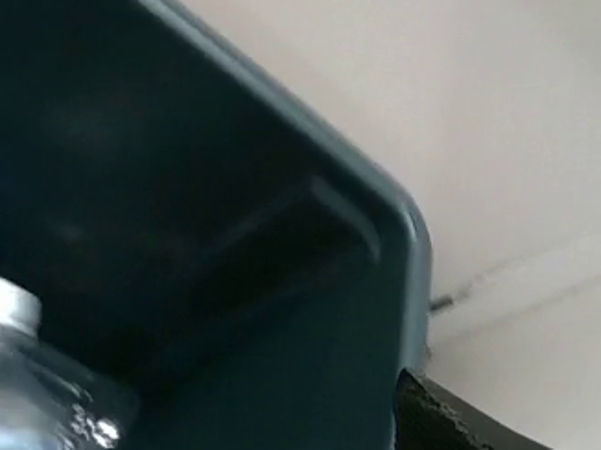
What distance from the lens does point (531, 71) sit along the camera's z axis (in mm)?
586

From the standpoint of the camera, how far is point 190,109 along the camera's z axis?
219 millimetres

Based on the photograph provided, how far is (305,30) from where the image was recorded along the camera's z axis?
59.0 cm

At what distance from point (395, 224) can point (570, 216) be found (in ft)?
1.61

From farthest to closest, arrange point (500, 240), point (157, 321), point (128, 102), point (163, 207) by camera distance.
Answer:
point (500, 240), point (157, 321), point (163, 207), point (128, 102)

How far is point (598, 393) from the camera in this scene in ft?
2.19

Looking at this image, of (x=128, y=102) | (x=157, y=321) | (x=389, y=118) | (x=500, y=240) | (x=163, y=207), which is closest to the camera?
(x=128, y=102)

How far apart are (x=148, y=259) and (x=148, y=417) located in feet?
0.26

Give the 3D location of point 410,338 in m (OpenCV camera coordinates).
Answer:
(0.034, 0.036, 0.228)

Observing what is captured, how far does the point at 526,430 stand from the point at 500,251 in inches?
6.92

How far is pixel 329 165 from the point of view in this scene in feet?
0.77

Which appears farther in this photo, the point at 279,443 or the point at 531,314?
the point at 531,314

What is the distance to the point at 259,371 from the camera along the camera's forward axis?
26.3cm

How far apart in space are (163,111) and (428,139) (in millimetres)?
457

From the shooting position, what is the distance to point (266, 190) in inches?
9.37

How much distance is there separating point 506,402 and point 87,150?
0.61m

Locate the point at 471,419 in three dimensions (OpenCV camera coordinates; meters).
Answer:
(0.027, 0.031, 0.115)

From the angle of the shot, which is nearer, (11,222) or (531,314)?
(11,222)

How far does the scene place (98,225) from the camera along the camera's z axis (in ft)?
0.85

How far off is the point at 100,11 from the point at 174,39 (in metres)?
0.02

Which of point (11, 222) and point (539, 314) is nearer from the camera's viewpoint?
point (11, 222)

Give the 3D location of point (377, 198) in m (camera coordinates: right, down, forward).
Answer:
(0.025, -0.008, 0.244)

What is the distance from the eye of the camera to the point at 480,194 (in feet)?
2.26
